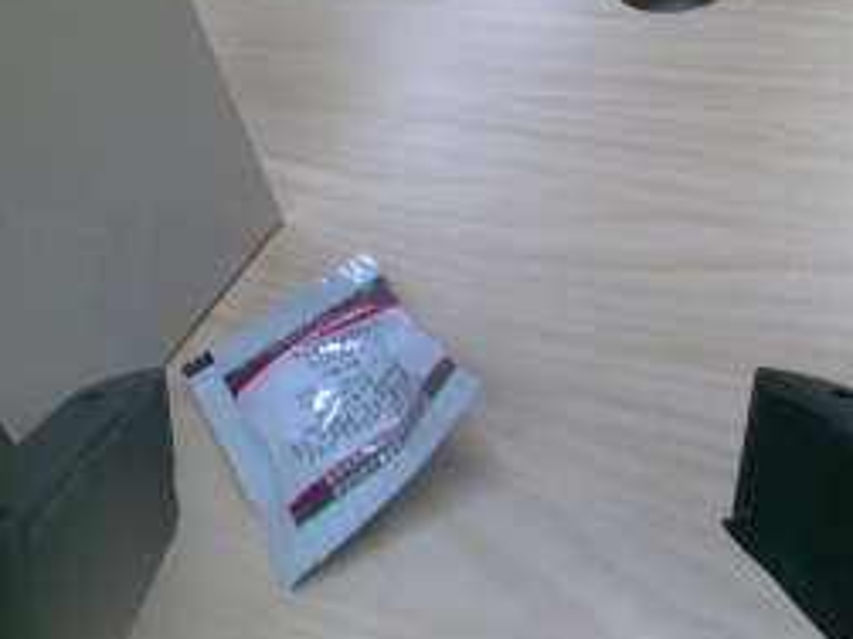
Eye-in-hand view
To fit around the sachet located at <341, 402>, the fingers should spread 67mm.
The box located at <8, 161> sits 175mm from the camera.
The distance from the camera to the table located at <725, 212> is 230mm.
